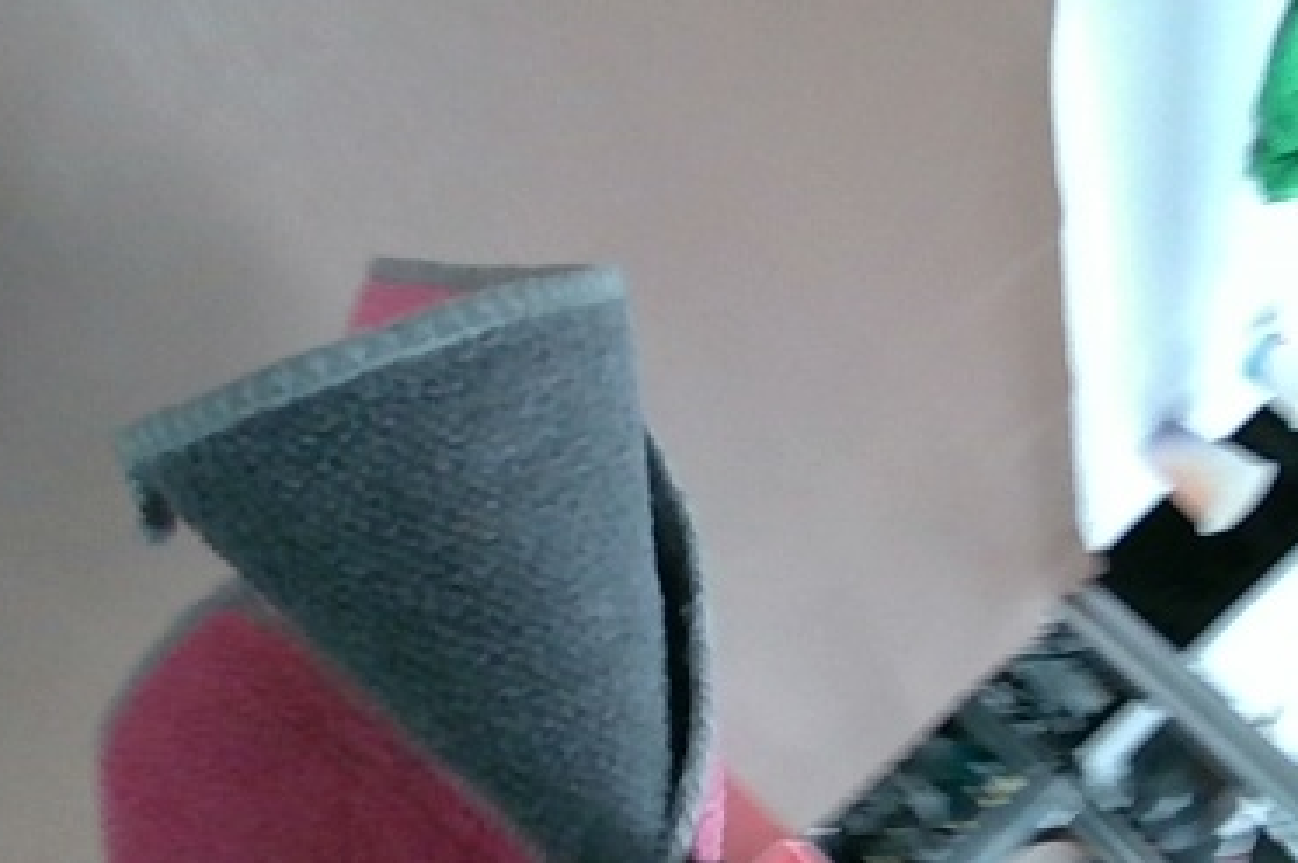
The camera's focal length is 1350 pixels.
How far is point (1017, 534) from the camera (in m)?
1.06
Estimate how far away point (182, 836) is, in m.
0.24
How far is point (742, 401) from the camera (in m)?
0.72
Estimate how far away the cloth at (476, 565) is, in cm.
19.6
